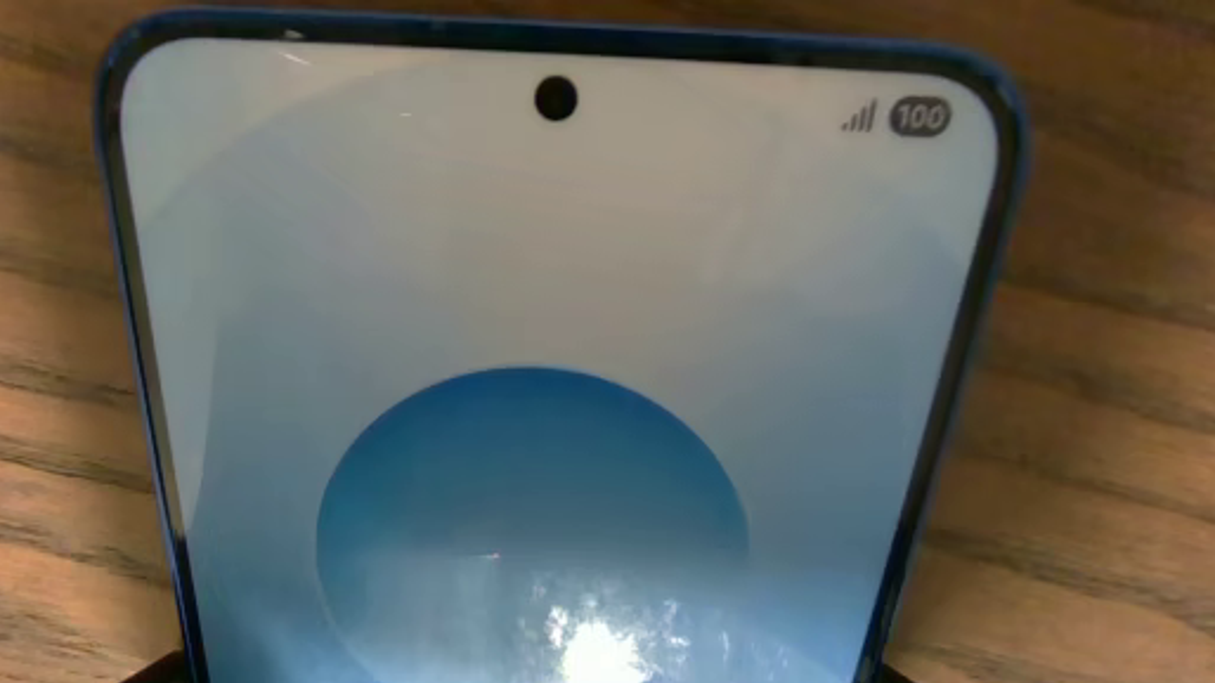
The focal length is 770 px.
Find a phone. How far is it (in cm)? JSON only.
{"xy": [559, 270], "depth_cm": 6.6}
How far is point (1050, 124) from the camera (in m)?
0.069
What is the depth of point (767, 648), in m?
0.081
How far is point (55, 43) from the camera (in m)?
0.067
